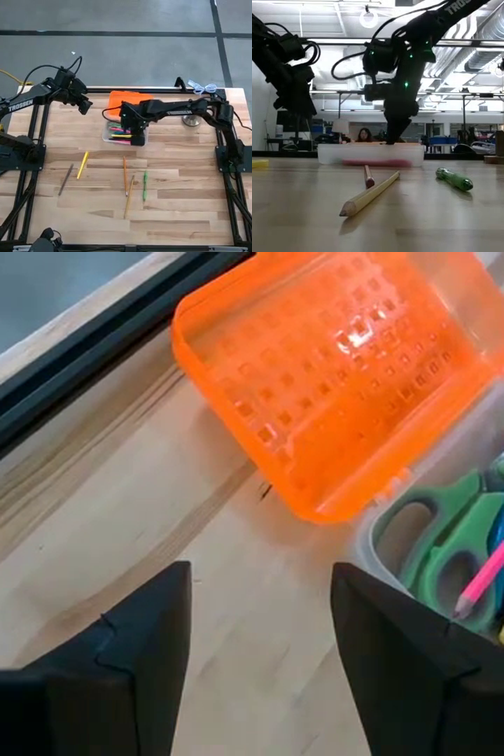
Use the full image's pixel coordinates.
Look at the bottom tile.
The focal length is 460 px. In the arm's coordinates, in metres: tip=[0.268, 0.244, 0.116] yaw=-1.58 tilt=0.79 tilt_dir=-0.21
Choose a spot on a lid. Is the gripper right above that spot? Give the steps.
Lid: pixel (337, 366)
Where the gripper would land: (203, 646)
Gap right in the image ≈ 0.076 m
Gap up in the image ≈ 0.163 m
Image right, in the arm's axes = (cos(yaw), sin(yaw)) = (cos(-1.58), sin(-1.58)) = (-0.009, -1.000)
Image up, in the arm's axes = (-sin(yaw), cos(yaw)) = (1.000, -0.009)
Move = gap right × image right + gap up × image up = 0.076 × (-0.009, -1.000) + 0.163 × (1.000, -0.009) = (0.162, -0.077) m
Target = tip + move = (0.268, 0.244) + (0.162, -0.077) = (0.430, 0.167) m
Length of the move = √(0.162² + (-0.077)²) = 0.179 m
Lined up (within 0.02 m)? 0.179 ≥ 0.02, so no
